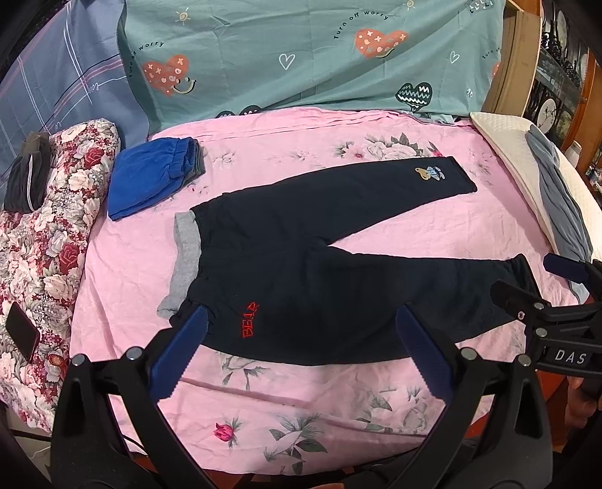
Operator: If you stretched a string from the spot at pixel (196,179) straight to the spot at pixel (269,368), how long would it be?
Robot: 16.2 inches
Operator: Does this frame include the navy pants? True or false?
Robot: True
